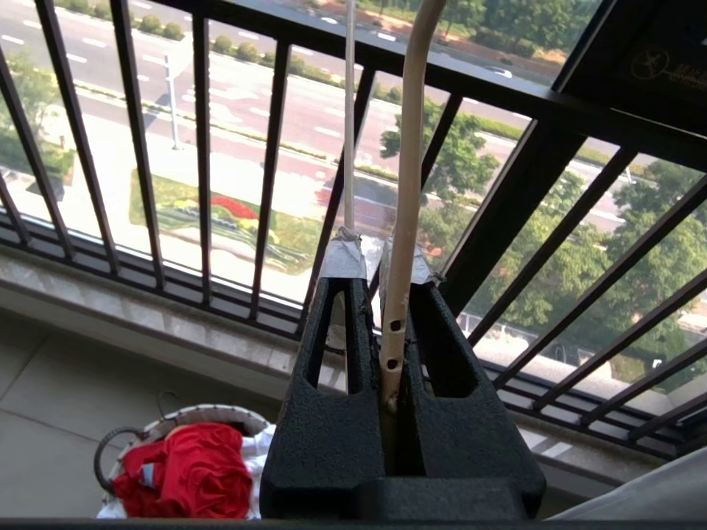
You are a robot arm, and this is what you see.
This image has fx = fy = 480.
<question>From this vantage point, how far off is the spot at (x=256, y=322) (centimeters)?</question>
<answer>119.0</answer>
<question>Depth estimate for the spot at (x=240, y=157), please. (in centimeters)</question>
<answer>85.2</answer>
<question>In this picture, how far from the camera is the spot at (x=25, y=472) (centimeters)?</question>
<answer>118.2</answer>
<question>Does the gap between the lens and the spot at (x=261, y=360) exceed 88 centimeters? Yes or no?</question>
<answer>yes</answer>
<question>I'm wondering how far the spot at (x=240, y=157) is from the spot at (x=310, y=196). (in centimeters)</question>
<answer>14.3</answer>
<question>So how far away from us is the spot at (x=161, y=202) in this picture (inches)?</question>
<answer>39.7</answer>
